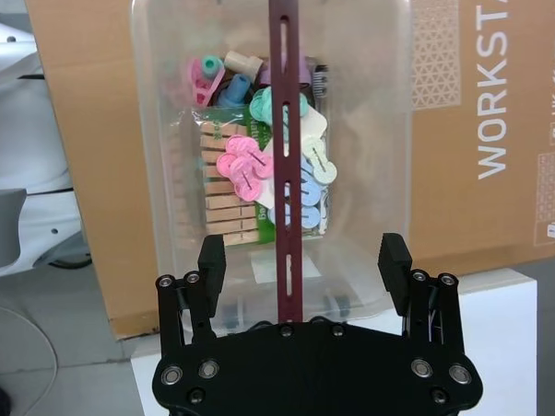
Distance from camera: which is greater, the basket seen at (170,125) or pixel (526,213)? pixel (526,213)
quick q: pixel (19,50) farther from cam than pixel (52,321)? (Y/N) N
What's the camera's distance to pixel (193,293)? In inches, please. 6.0 inches
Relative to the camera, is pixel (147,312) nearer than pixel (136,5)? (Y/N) N
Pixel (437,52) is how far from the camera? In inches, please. 16.3 inches
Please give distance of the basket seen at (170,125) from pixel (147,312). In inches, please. 10.3 inches
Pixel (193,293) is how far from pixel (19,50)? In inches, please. 20.8 inches
